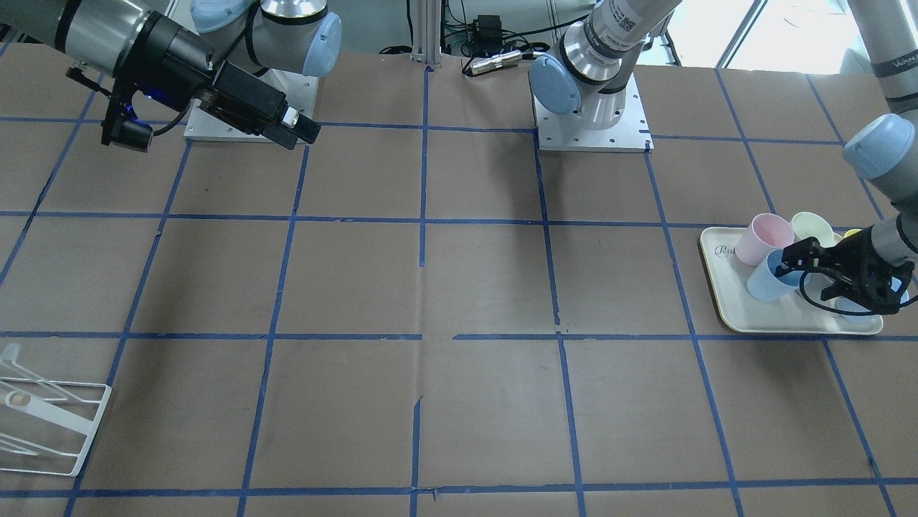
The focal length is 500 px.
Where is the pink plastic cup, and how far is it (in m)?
(767, 233), 0.934 m
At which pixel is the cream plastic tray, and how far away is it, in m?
(726, 279), 0.936 m
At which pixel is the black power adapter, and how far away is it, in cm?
(489, 26), 227.5 cm
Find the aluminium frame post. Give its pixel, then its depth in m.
(426, 14), 1.088 m
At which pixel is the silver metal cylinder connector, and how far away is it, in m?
(509, 59), 1.196 m
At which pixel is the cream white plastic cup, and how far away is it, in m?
(804, 225), 0.937 m
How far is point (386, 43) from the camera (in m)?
2.237
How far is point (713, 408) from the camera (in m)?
0.813
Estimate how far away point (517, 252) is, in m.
0.946
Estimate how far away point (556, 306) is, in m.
0.897
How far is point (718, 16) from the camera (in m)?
2.602
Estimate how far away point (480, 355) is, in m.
0.839
